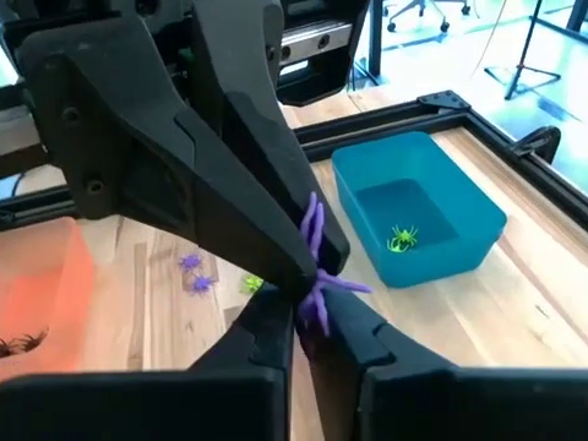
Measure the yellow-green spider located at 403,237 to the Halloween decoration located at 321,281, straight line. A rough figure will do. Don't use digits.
four hundred two millimetres
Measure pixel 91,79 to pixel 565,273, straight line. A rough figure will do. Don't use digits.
four hundred seventy-one millimetres
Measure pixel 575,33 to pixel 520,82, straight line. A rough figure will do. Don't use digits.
seven hundred fifty-three millimetres
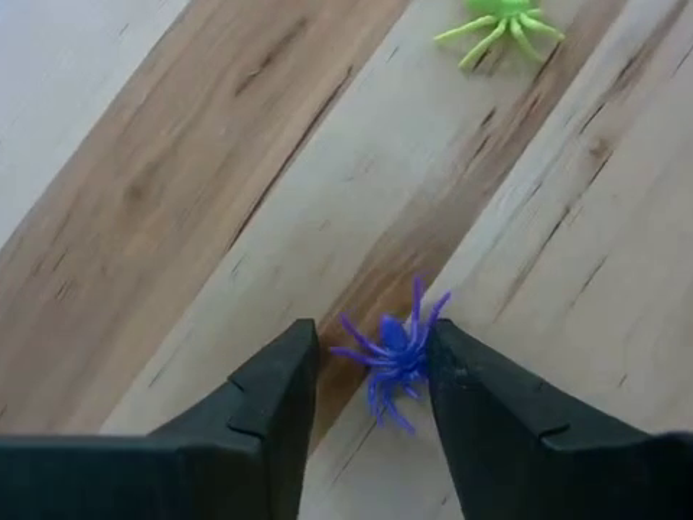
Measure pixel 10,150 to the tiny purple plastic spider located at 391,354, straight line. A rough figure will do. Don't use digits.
one hundred one millimetres
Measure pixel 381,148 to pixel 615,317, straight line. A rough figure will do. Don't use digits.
sixty-nine millimetres
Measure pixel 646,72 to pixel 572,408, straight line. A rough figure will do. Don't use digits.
ninety millimetres
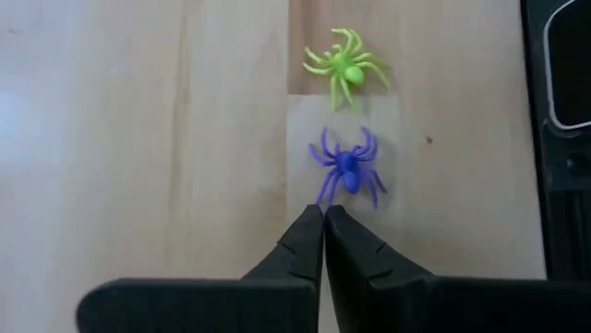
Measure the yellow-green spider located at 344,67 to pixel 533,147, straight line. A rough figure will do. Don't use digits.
seventy-nine millimetres
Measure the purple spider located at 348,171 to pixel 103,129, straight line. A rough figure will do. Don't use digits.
ninety-six millimetres
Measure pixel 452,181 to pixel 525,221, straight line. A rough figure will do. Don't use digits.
thirty millimetres
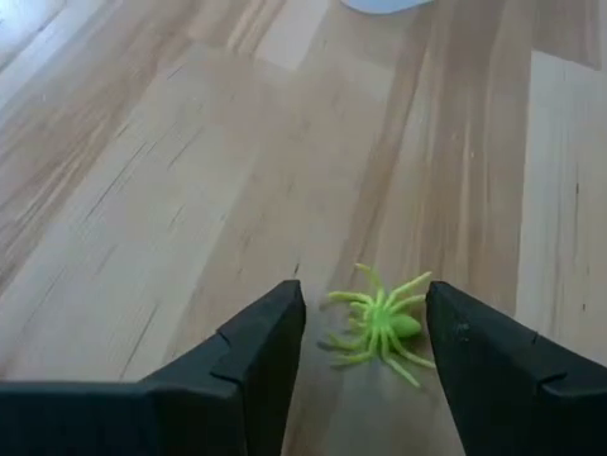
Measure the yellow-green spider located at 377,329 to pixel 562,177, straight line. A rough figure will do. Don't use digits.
ninety-one millimetres
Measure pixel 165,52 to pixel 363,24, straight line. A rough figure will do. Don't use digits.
seventy-eight millimetres
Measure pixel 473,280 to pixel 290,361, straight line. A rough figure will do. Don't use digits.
sixty-three millimetres
